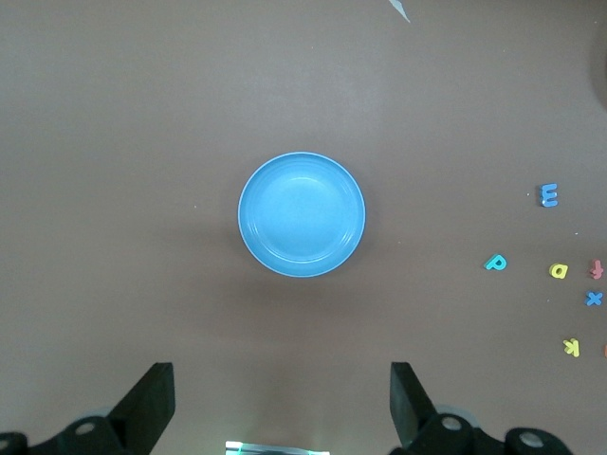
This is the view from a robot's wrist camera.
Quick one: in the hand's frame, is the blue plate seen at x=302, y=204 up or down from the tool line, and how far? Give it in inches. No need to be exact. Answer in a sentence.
The up/down move of the end effector in its own frame that lines it up with the blue plate seen at x=302, y=204 is 3 in up.
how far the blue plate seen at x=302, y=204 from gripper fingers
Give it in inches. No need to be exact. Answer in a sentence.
Distance from the claw tips to the blue plate seen at x=302, y=204 is estimated at 17 in.
